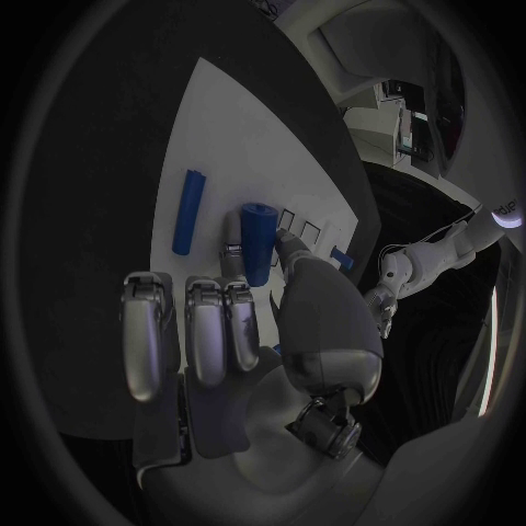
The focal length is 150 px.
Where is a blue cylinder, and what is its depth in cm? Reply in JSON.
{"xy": [258, 221], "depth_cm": 11.1}
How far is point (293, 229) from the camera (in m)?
0.184
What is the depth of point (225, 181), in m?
0.115
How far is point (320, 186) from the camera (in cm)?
18.6
